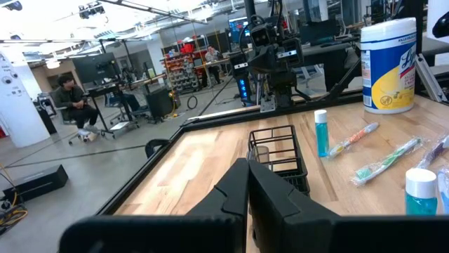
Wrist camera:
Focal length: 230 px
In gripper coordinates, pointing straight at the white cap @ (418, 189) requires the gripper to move down.
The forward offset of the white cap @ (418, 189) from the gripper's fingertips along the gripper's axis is 0.078 meters.
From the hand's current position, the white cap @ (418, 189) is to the right.
